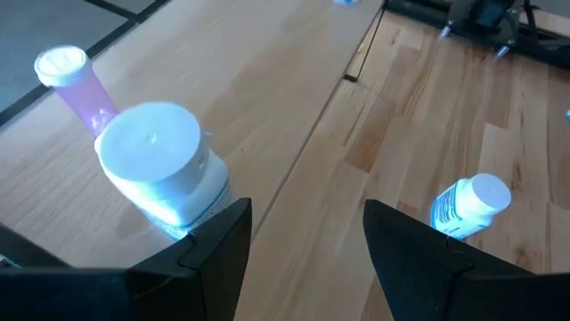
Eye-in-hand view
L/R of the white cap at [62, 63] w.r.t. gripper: left
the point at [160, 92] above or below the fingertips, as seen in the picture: above
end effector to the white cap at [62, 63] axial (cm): 7
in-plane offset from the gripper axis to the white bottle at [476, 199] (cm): 17 right, then 7 down
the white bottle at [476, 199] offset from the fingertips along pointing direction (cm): 15
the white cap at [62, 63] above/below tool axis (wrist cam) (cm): 5 up
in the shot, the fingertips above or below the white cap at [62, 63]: below
